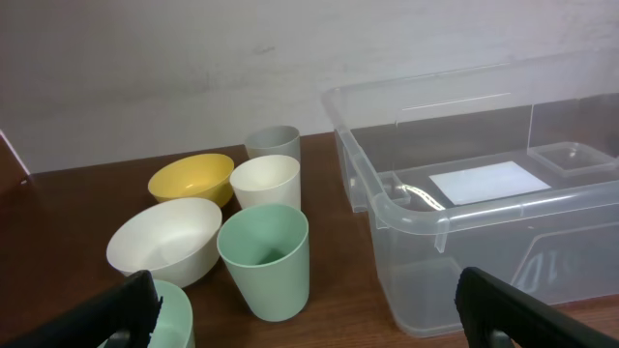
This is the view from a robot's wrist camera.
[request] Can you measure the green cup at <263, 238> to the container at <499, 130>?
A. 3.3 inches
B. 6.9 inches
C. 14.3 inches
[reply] C.
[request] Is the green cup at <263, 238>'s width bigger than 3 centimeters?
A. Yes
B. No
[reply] A.
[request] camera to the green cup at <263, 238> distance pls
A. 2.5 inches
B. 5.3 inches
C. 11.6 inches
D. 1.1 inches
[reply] C.
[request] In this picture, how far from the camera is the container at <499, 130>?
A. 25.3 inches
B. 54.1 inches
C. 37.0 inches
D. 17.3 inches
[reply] D.
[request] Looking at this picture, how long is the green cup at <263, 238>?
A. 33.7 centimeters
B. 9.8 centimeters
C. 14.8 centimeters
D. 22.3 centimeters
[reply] B.
